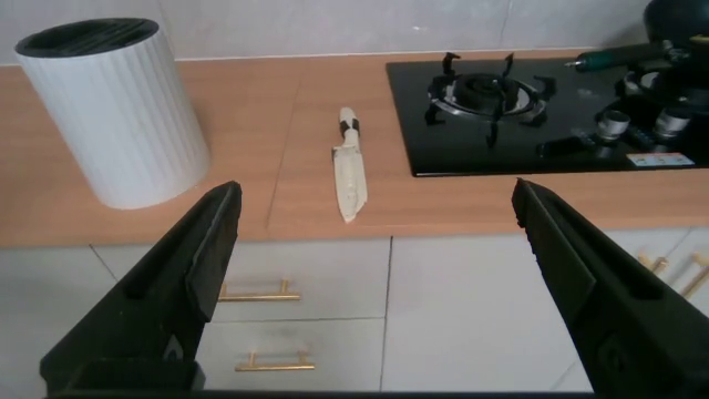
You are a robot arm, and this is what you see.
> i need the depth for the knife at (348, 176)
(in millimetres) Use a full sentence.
The distance from the camera to the knife at (348, 176) is 481 mm.
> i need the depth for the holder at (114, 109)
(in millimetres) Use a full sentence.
The distance from the camera to the holder at (114, 109) is 376 mm.
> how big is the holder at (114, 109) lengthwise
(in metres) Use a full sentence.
The object referred to as the holder at (114, 109) is roughly 0.229 m long.
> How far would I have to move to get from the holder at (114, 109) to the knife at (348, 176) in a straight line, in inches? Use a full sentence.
distance from the holder at (114, 109) to the knife at (348, 176) is roughly 10.7 in
